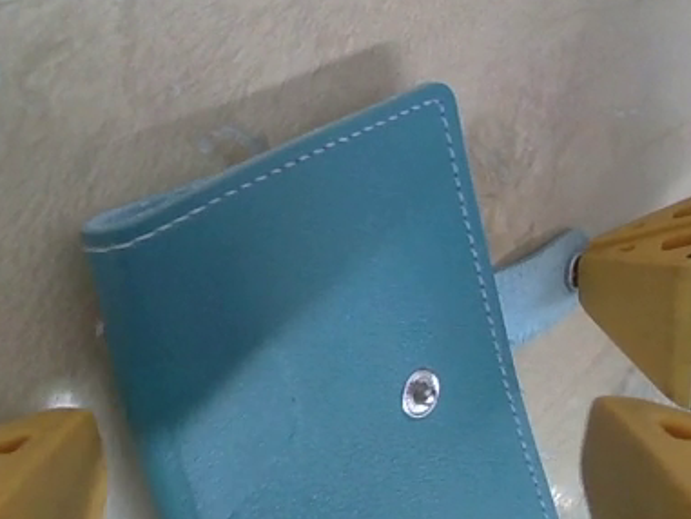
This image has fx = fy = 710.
Q: Sweeping your eyes across the image from right to left, which do you reach first, the blue wallet or the metal snap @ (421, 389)?
A: the metal snap
Q: To push the blue wallet toward the metal snap, which side of the blue wallet does my hand go on, left or right, from the camera's view?
A: left
